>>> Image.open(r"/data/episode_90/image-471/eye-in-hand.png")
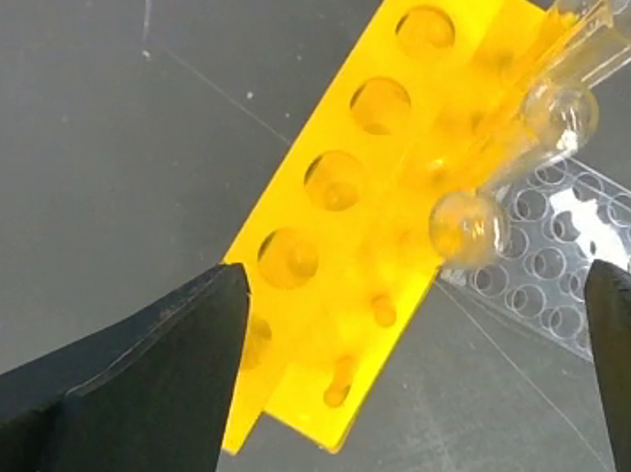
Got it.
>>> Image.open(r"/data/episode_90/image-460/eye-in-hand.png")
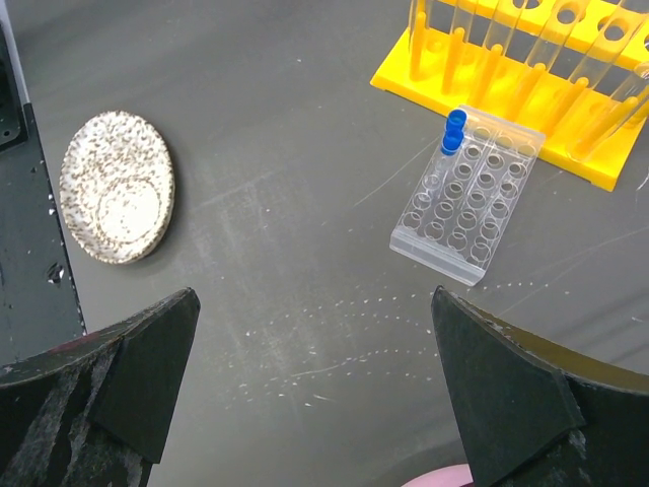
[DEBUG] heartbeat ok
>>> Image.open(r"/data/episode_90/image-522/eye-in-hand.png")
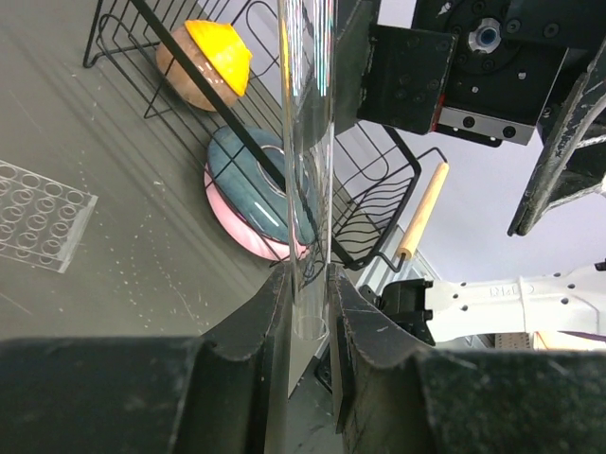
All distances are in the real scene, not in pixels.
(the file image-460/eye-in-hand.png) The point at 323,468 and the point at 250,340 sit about 11.3 cm from each other.
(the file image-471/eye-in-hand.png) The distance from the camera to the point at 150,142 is 34.5 cm.
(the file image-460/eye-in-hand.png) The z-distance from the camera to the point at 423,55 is 38.3 cm.
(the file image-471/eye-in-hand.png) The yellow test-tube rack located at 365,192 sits 24.7 cm from the camera.
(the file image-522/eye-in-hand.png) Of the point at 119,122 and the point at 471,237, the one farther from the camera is the point at 471,237.
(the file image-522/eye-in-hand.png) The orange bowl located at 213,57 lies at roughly 49.7 cm from the camera.
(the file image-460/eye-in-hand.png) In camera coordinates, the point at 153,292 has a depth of 35.5 cm.
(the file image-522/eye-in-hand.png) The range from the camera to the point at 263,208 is 47.8 cm.
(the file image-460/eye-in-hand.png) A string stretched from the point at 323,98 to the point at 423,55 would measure 10.4 cm.
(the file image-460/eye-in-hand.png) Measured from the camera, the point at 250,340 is 33.3 cm away.
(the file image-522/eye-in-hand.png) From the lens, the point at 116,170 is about 43.6 cm away.
